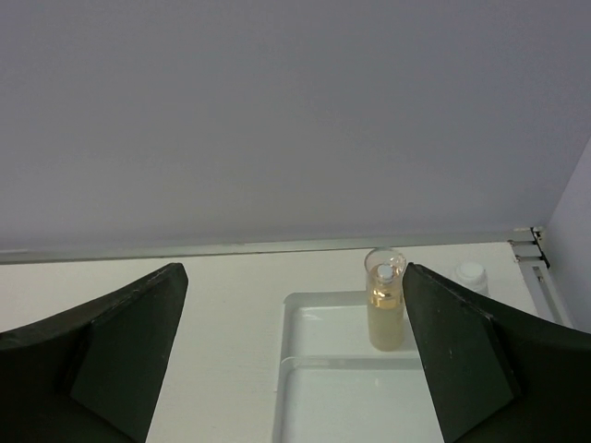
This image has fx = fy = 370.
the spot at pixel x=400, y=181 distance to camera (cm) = 53
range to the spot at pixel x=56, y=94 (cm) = 47
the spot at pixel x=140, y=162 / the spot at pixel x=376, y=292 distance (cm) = 39
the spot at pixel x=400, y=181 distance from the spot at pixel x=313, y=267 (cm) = 19
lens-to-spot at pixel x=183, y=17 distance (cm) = 38
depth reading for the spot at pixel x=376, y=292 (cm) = 38
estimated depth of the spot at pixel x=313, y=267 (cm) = 58
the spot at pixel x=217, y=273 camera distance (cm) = 61
